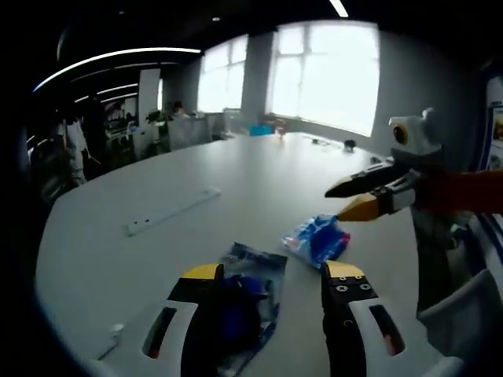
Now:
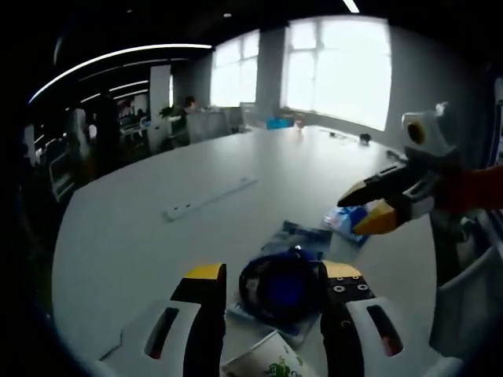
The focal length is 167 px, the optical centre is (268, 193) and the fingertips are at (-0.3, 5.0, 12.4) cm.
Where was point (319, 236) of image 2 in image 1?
[271, 261]
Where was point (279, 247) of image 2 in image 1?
[226, 272]
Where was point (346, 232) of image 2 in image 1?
[305, 255]
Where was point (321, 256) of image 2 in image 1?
[270, 285]
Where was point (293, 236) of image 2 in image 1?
[241, 261]
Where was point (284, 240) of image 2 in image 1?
[231, 265]
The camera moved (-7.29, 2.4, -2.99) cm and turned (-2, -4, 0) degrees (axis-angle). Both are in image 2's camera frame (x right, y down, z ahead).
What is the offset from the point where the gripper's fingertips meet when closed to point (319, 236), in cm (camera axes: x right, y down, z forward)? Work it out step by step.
Same point in image 1: (271, 261)
Lens distortion: too large to triangulate
Depth by eye ≈ 29.8 cm
Right of the camera ≈ 9.7 cm
Down from the camera ≈ 8.1 cm
From the fingertips = (right, down, depth) - fingertips = (9.7, 8.1, 29.8) - (-0.3, 5.0, 12.4) = (10.0, 3.1, 17.4) cm
Between the fingers? no
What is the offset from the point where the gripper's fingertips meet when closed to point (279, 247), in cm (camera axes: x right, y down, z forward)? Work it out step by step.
Same point in image 1: (226, 272)
Lens distortion: too large to triangulate
Depth by eye ≈ 28.2 cm
Right of the camera ≈ 2.0 cm
Down from the camera ≈ 9.6 cm
From the fingertips = (right, down, depth) - fingertips = (2.0, 9.6, 28.2) - (-0.3, 5.0, 12.4) = (2.3, 4.6, 15.8) cm
Between the fingers? no
